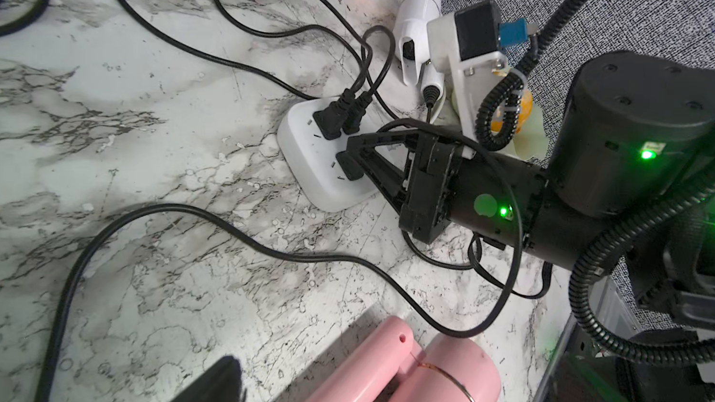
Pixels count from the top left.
[request] how much distance between gripper fingers and the black plug at (329, 118)
I need it in centimetres. Round it. Just the number.
[reply] 21
